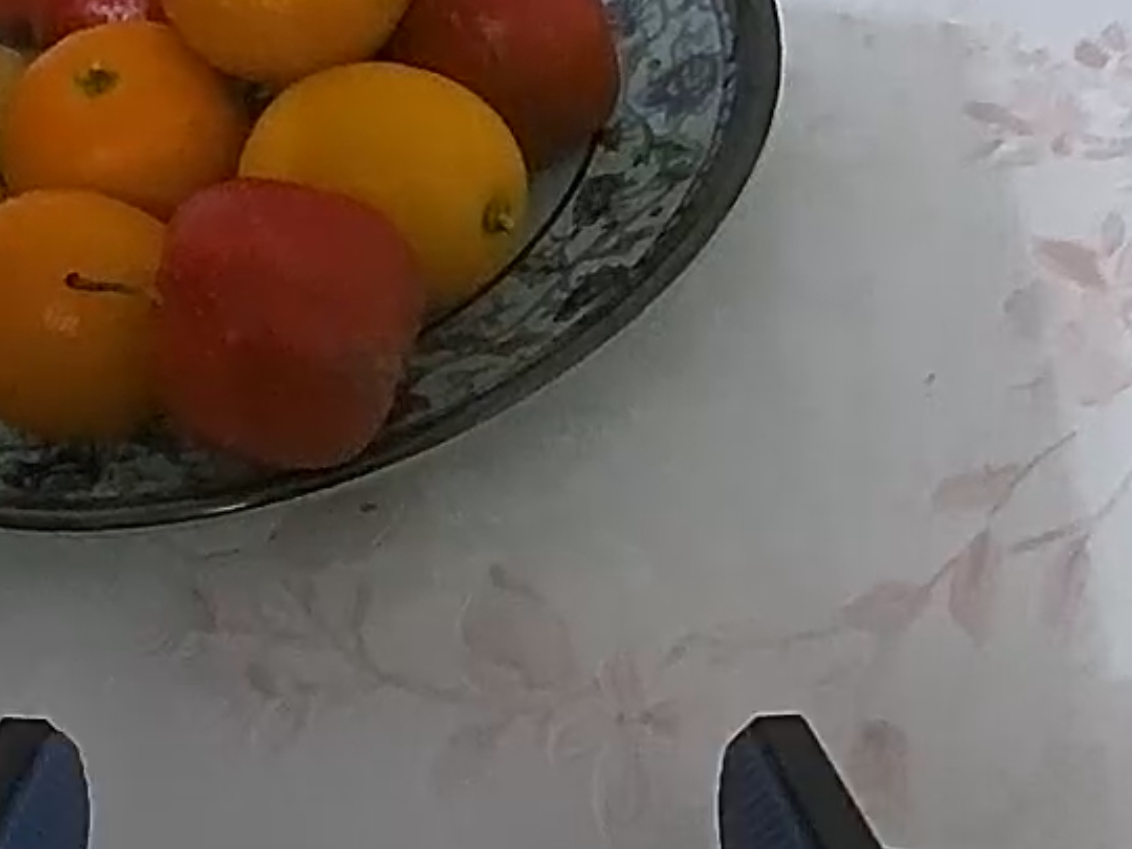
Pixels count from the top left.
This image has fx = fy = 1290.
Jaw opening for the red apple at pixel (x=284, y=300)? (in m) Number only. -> 0.027
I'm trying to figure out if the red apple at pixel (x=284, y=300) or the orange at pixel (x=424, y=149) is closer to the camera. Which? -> red apple
